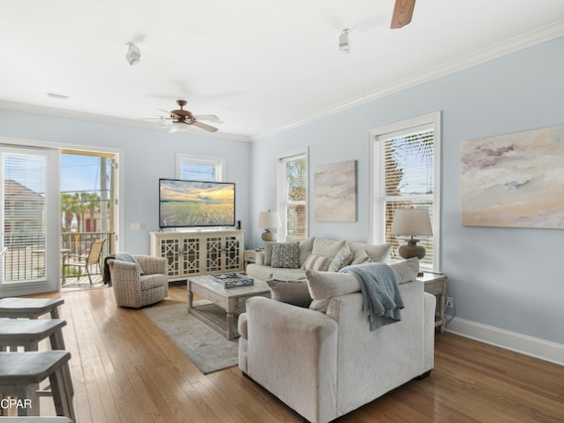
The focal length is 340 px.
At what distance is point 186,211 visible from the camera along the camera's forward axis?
6.04 metres

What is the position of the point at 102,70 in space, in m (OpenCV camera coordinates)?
(-1.97, -1.55, 3.72)

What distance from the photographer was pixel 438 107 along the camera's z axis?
12.2 ft

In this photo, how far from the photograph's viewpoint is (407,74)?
12.6ft

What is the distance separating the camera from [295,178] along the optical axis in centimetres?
602

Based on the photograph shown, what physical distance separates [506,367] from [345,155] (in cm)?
307

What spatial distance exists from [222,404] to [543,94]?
3.60 metres

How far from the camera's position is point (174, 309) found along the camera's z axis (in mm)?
4405

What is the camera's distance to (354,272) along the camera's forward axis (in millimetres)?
2147

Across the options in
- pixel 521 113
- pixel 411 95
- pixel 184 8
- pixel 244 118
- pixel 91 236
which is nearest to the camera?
pixel 184 8

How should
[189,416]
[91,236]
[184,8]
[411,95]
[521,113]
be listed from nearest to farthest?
[189,416]
[184,8]
[521,113]
[411,95]
[91,236]

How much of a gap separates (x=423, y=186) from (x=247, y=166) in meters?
3.90

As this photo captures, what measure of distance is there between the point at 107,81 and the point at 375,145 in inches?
134

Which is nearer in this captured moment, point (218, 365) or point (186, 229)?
point (218, 365)

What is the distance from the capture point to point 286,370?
211 cm

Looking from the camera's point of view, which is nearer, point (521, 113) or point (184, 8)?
point (184, 8)

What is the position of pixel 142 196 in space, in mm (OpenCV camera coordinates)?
(-2409, -266, 5830)

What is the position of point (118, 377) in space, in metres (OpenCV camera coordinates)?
(-1.27, 1.29, 2.62)

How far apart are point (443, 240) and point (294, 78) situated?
8.08ft

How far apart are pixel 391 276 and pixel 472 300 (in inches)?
68.3

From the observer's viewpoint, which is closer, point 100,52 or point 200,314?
point 100,52

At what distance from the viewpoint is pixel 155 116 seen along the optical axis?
18.1ft

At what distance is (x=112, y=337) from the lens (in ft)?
11.3
